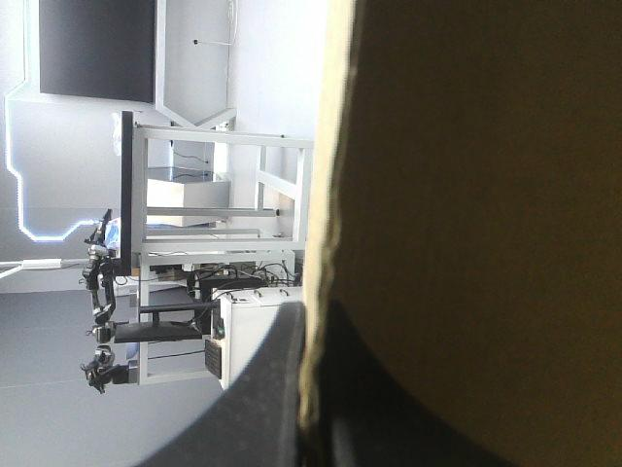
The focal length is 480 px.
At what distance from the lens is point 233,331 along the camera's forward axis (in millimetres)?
2117

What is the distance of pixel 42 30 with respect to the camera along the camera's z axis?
3.866m

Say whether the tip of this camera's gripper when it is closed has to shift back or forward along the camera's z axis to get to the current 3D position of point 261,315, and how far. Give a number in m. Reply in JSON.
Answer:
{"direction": "forward", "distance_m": 2.057}

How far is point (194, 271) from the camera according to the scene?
8.830ft

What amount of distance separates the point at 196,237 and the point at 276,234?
62.6 cm

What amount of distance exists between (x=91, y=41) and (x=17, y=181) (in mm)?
1319

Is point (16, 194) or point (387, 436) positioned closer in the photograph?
point (387, 436)

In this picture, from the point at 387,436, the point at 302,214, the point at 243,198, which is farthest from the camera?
the point at 243,198

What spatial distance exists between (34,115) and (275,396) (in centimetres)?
459.0

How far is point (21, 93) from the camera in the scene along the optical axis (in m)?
3.943

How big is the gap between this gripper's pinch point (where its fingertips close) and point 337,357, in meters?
0.032

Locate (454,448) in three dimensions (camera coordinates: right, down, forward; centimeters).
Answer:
(1.9, 3.0, 6.1)

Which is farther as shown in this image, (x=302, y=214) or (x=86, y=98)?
(x=86, y=98)

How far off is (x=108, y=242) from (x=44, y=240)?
2287 millimetres

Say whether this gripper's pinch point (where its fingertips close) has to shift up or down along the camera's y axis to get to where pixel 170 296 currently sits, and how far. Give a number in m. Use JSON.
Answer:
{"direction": "down", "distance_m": 0.424}

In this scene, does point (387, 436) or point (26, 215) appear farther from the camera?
point (26, 215)

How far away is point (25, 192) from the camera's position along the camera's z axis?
4086 millimetres

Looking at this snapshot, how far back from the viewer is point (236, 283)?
254.3cm

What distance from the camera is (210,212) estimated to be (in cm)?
332.5

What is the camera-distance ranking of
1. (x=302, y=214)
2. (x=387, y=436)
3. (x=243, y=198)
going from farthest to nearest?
(x=243, y=198), (x=302, y=214), (x=387, y=436)

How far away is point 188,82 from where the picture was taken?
14.049 feet

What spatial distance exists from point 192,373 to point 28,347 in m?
1.759

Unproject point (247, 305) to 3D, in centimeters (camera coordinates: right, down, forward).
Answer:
(-26.6, 43.2, 214.5)

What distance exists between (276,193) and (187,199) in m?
0.924

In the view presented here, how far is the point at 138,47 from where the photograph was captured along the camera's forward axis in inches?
160.77

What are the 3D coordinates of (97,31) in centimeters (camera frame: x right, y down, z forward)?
(-171.3, -145.6, 397.6)

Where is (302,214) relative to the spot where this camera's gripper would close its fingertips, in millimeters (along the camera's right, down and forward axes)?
(-23, -5, 2346)
